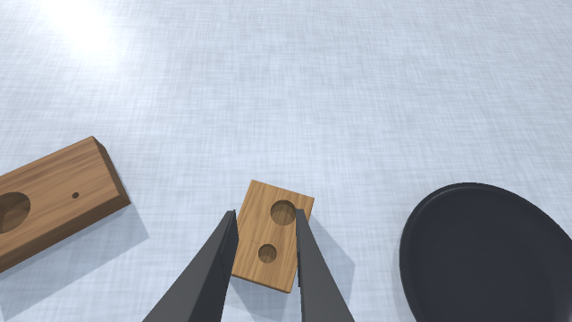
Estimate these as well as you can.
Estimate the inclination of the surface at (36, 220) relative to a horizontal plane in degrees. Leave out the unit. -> 0
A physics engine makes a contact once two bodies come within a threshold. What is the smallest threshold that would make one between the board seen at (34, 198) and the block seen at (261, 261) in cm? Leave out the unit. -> 8.5
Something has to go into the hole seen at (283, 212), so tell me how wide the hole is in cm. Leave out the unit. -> 1.8
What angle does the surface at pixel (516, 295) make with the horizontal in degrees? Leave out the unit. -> 0
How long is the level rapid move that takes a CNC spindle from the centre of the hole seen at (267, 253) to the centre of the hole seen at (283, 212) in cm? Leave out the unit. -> 2.8
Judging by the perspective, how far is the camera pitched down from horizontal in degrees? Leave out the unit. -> 64
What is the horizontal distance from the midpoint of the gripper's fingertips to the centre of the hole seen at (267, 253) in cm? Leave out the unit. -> 0.2
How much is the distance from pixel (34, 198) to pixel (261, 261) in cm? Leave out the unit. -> 16.1
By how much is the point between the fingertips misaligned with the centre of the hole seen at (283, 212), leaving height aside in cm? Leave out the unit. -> 2.7
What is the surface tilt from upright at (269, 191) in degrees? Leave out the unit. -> 90
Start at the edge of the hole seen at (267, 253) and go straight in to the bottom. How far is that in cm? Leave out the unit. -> 1.0
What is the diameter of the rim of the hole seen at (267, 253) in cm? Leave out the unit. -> 1.2
